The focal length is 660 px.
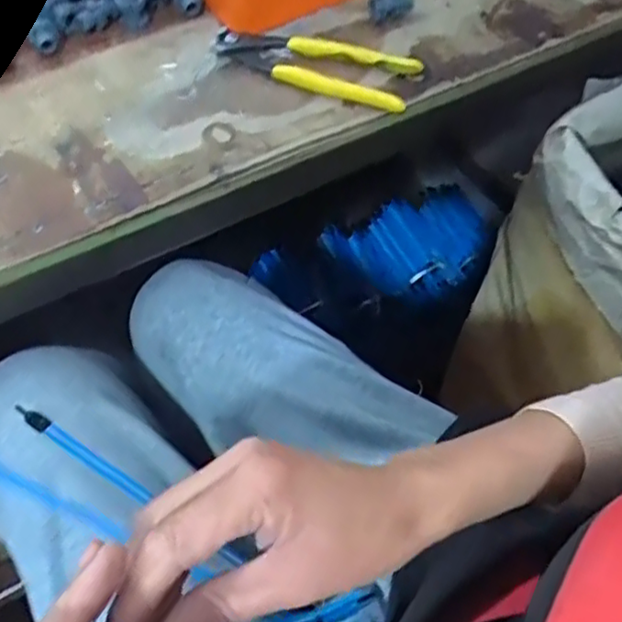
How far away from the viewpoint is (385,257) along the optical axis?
1.186m

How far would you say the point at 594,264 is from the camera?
519 mm

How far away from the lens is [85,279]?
1.586 feet

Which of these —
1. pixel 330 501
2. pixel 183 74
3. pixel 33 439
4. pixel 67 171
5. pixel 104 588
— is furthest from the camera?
pixel 183 74

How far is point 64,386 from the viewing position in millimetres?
449

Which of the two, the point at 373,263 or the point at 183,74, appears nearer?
the point at 183,74

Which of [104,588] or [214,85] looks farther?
[214,85]

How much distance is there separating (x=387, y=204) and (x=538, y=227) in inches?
24.45

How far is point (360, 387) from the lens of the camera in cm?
48.4

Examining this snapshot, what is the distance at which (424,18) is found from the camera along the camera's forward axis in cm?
55.5

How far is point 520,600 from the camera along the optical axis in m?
0.382

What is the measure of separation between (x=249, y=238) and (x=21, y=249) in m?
0.742

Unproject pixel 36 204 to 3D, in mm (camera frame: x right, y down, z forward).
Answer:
(-190, -74, 452)

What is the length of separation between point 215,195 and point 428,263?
75.4 cm

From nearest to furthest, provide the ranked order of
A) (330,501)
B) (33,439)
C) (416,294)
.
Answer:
(330,501) < (33,439) < (416,294)

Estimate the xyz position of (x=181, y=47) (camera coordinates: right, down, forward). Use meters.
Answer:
(-0.107, -0.217, 0.539)

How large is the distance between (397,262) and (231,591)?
96.3 cm

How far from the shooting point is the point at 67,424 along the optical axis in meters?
0.435

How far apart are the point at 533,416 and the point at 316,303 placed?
80.8 centimetres

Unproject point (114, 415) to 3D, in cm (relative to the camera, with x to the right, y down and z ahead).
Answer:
(-13.4, 7.1, 44.7)

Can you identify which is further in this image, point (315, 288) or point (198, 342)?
point (315, 288)

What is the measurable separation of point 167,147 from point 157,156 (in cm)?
1.4

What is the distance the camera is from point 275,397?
47.2cm
